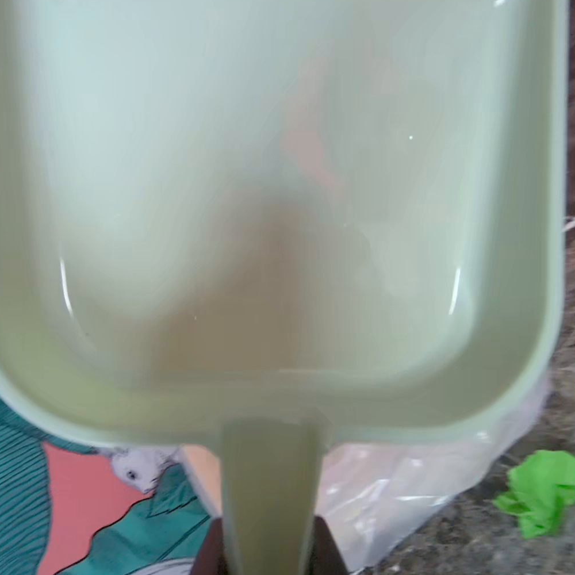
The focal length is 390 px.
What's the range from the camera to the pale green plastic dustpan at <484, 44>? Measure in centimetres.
The depth is 9.7 cm.
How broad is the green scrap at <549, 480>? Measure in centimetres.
5.6 cm wide.
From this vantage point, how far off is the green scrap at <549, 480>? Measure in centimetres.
Estimated at 34.2 cm.
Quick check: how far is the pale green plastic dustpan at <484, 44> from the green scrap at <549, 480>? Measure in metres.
I get 0.371 m.
